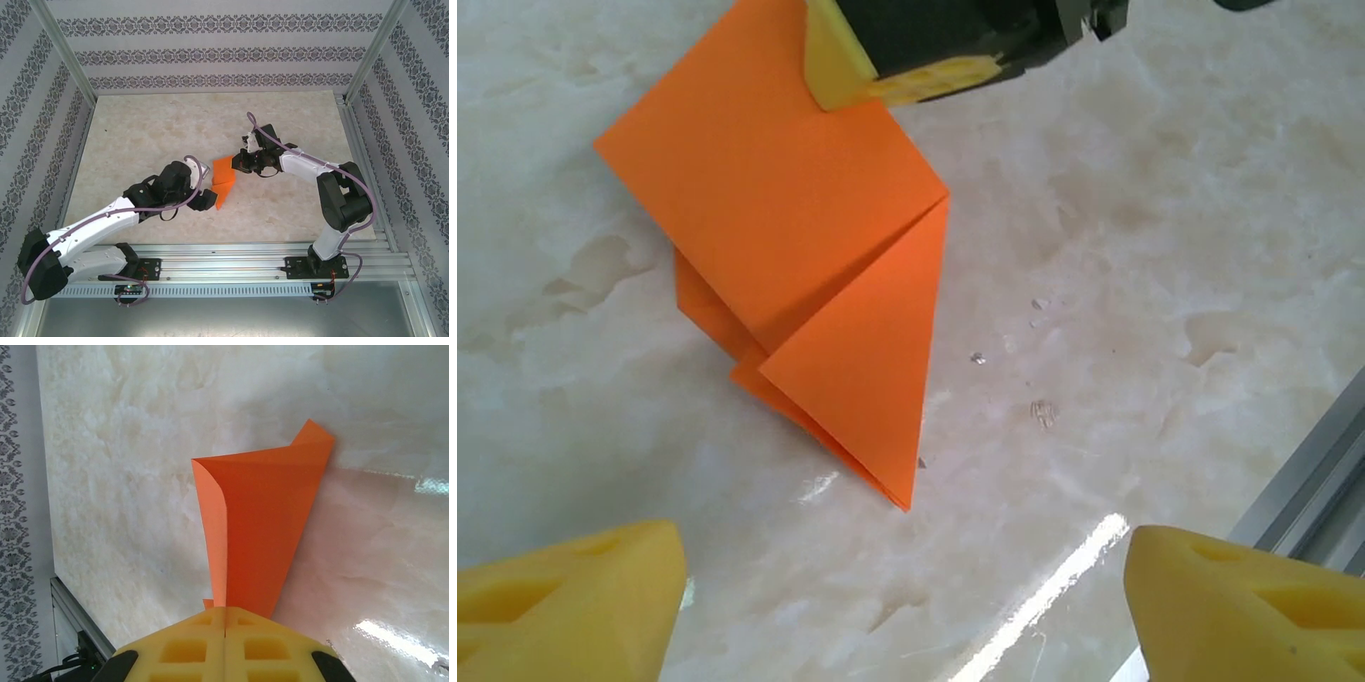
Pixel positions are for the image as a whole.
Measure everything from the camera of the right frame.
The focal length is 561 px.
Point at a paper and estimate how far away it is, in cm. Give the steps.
Position in the image: (793, 227)
Edges: (676, 66), (923, 393)
Apparent span = √((923 - 676)² + (393 - 66)²) = 410 px
Real span ≈ 14.4 cm
Distance = focal length × real span / apparent span = 561 × 14.4 / 410 = 19.7 cm
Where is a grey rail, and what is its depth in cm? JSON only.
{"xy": [1324, 470], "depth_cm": 29.5}
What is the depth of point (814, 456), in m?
0.241
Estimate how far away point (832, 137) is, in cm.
18.8
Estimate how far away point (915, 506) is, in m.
0.244
